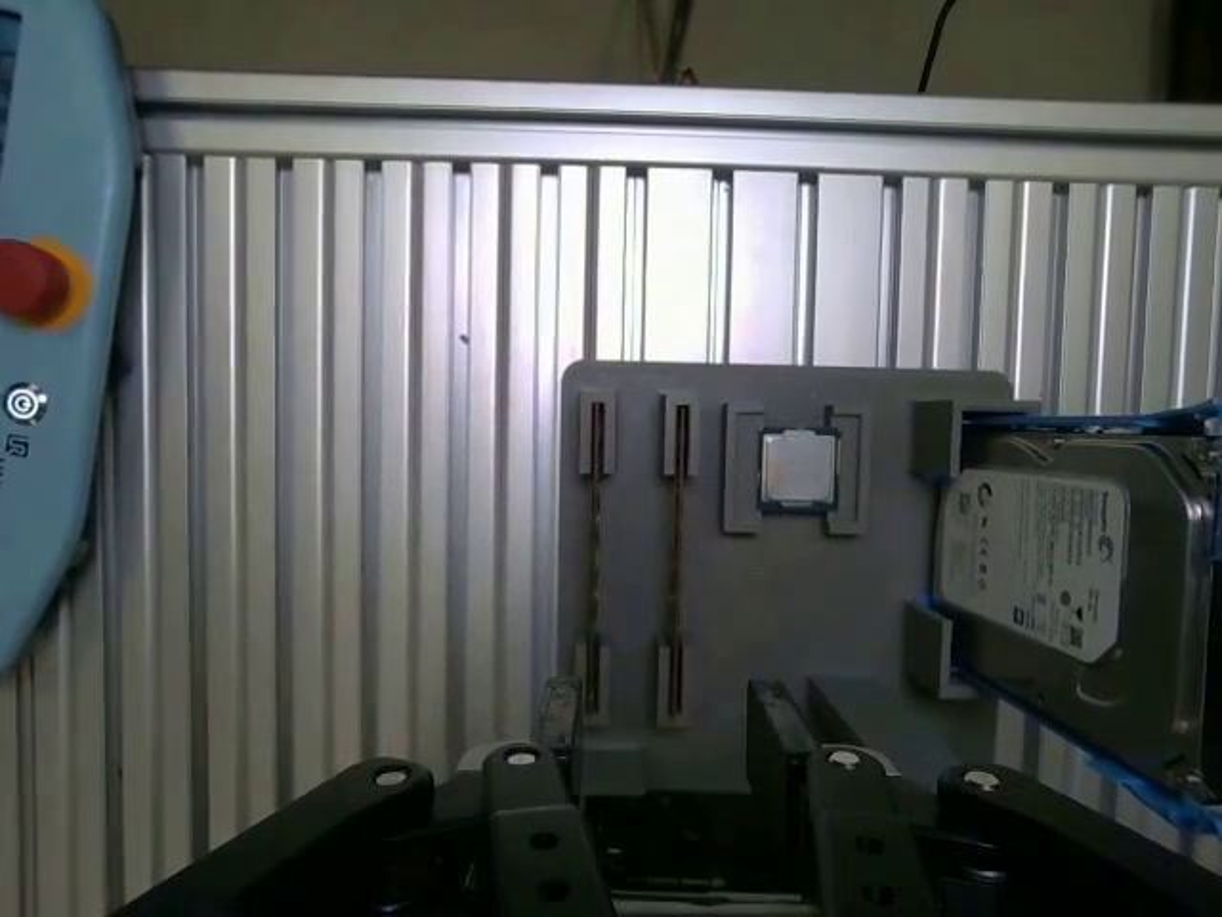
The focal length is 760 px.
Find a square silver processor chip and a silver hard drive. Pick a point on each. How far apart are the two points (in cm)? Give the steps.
Square silver processor chip: pixel (797, 469), depth ≈ 33.2 cm
Silver hard drive: pixel (1068, 572), depth ≈ 25.1 cm
Gap across the image ≈ 8.0 cm
Depth gap = 33.2 - 25.1 = 8.1 cm
Straight-line distance = sqrt(gap across the image^2 + depth gap^2) = sqrt(8.0^2 + 8.1^2) = 11.4 cm
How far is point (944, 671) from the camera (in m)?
0.314
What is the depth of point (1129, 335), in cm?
35.2
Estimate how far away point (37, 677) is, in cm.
34.7
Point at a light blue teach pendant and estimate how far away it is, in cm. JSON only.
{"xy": [50, 384], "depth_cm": 30.9}
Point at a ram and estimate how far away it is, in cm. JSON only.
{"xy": [594, 556], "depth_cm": 34.2}
